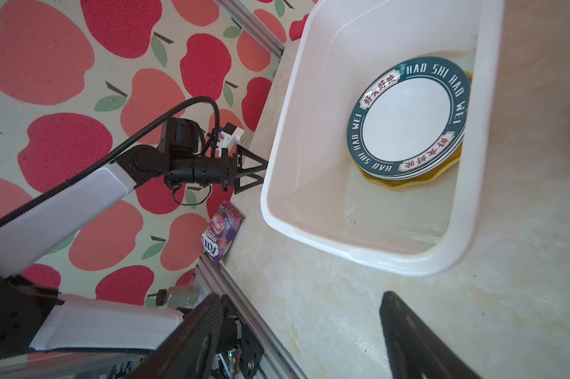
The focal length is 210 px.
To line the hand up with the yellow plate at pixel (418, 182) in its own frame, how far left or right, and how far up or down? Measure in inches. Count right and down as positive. [6.6, 1.8]
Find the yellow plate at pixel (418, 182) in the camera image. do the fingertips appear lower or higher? lower
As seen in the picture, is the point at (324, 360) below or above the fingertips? below
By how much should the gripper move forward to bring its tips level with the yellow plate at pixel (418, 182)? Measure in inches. 8.1
